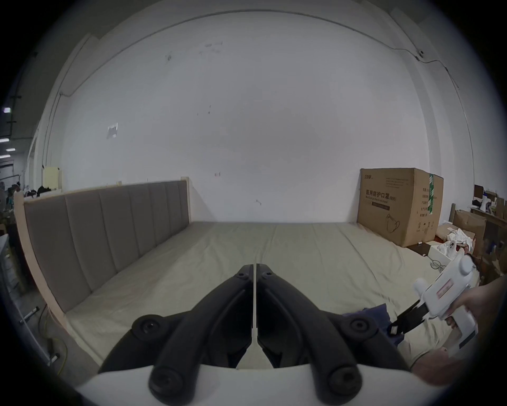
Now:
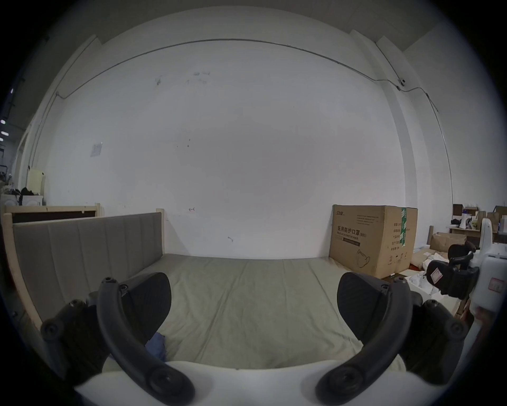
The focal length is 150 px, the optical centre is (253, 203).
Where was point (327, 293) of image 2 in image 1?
[361, 254]
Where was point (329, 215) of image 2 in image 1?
[357, 180]
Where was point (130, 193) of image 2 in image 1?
[152, 165]
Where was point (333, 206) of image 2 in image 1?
[361, 170]
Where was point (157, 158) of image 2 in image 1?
[178, 128]
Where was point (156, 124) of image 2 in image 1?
[173, 96]
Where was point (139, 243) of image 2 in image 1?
[165, 211]
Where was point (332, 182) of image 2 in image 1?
[359, 145]
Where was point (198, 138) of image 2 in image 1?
[219, 103]
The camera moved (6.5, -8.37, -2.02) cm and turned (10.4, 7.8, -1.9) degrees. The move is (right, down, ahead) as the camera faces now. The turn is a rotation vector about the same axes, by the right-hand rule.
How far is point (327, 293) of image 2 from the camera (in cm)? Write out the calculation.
In image 1: (361, 254)
Lens distortion: too large to triangulate
Depth ≈ 64.0 cm
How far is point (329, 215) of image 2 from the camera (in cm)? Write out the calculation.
In image 1: (357, 180)
Lens distortion: too large to triangulate
Depth ≈ 128.6 cm
